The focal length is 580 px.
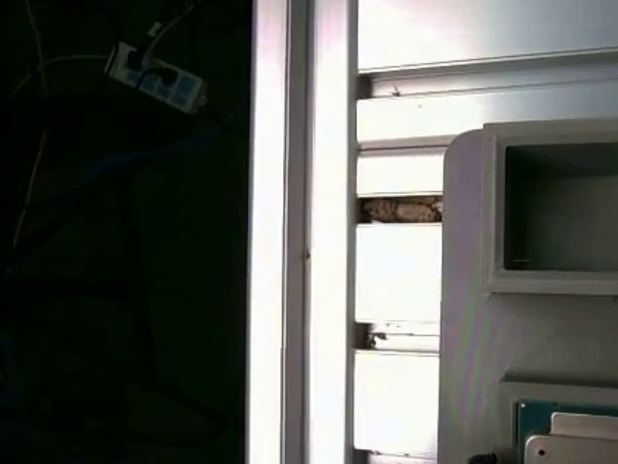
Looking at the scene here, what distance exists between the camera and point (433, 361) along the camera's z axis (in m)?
0.160

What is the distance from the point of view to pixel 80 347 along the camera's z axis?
3.786ft

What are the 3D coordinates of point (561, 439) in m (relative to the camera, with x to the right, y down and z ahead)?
(0.068, 0.056, 0.147)

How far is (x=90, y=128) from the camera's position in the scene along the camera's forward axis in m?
1.188

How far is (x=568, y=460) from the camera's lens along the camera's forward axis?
0.146m

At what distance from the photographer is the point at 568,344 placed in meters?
0.144

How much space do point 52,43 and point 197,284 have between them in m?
0.612

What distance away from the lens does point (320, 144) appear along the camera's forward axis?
7.01 inches

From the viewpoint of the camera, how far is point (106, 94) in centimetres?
117.7

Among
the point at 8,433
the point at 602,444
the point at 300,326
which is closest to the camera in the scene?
the point at 602,444

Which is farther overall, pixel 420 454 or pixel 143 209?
pixel 143 209

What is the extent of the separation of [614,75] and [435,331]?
8.3cm

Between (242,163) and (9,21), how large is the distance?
67.6cm

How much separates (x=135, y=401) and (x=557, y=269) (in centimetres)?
106.0

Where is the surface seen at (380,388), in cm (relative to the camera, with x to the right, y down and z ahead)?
(2.1, 4.5, 16.6)

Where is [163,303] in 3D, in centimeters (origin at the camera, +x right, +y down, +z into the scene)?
(-26.1, 13.0, 107.4)

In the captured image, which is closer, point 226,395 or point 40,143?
point 226,395

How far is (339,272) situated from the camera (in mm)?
172

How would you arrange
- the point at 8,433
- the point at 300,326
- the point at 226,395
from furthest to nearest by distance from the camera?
the point at 8,433 → the point at 226,395 → the point at 300,326

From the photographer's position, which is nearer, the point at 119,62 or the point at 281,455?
the point at 281,455

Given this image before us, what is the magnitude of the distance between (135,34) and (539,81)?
43.99 inches

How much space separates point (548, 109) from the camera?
15.3 centimetres

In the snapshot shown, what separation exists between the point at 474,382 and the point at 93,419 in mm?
1120
